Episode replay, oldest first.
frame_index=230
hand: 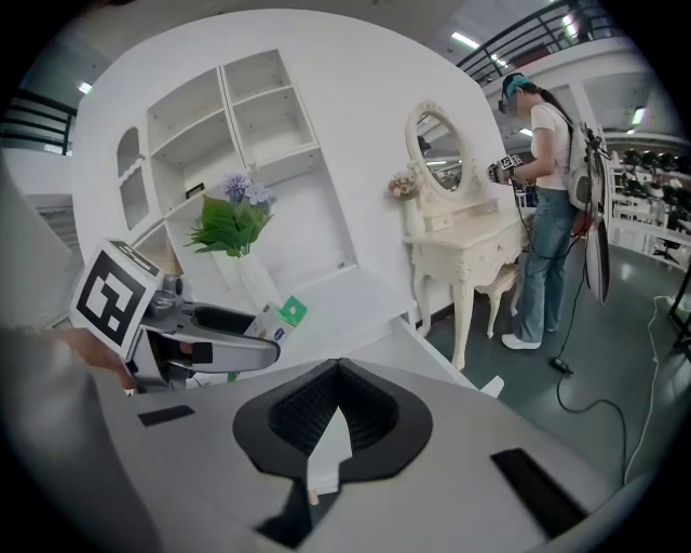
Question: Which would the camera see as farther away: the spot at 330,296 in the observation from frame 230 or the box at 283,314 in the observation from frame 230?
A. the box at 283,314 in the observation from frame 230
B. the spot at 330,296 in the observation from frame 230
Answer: B.

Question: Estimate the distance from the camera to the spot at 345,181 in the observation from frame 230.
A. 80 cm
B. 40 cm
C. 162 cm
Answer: A.

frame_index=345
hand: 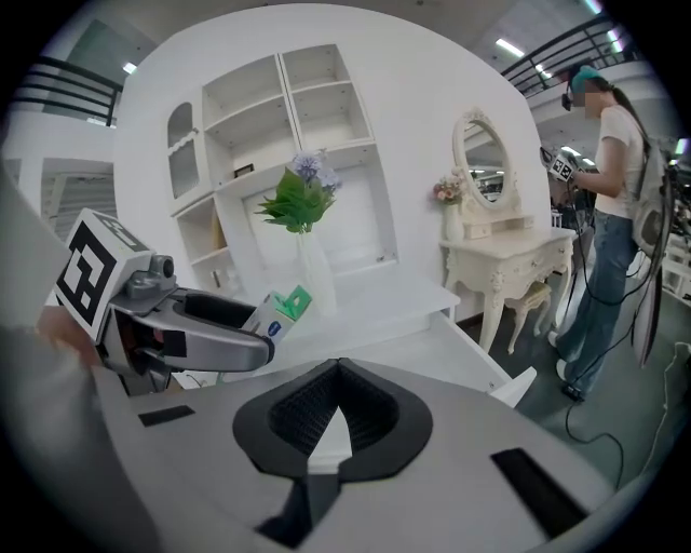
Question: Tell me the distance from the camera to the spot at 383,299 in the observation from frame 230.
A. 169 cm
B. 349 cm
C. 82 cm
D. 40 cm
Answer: D.

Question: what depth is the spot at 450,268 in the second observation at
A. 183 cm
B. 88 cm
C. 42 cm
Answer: B.

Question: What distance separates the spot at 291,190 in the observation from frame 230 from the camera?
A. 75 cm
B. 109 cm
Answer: A.

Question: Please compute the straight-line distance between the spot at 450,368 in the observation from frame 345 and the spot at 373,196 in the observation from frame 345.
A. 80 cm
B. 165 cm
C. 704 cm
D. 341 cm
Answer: A.

